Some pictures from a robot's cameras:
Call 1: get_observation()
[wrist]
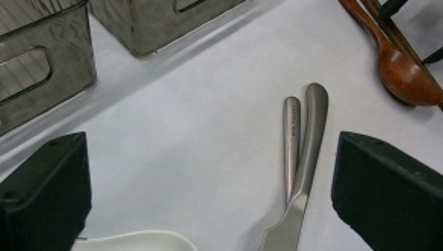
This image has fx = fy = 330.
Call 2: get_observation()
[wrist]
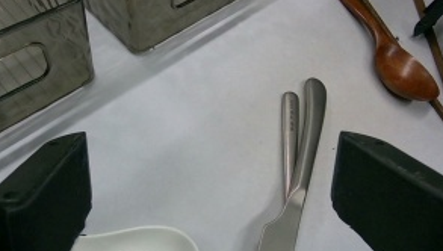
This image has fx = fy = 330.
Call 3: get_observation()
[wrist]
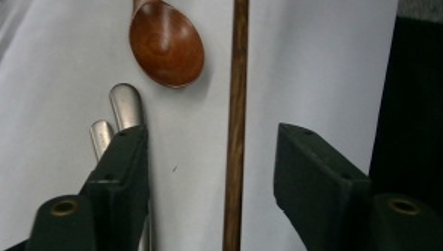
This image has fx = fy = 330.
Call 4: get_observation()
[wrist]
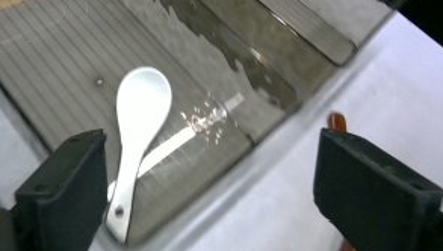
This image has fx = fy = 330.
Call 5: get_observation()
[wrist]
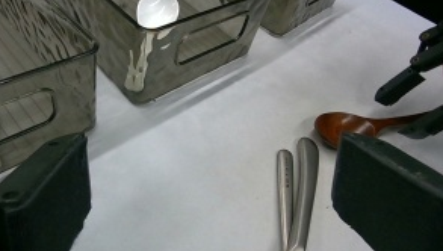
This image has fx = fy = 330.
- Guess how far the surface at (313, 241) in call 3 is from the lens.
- 3.2 inches.
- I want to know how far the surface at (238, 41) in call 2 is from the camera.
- Around 11.5 inches.
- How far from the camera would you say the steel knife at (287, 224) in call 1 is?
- I'd estimate 8.0 inches.
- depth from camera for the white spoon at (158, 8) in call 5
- Approximately 13.2 inches.
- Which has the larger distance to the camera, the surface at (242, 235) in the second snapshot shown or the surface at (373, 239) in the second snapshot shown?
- The surface at (242, 235) in the second snapshot shown is more distant.
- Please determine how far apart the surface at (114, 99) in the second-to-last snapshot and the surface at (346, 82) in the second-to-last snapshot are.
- My estimate is 9.7 inches.
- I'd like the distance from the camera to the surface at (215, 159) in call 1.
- I'd say 9.1 inches.
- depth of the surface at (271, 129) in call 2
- 9.9 inches from the camera.
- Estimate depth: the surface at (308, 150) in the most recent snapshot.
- Maybe 11.2 inches.
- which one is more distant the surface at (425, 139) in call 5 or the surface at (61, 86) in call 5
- The surface at (425, 139) in call 5, I'd say.
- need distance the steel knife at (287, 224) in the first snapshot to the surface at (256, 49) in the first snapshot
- 6.2 inches or so.
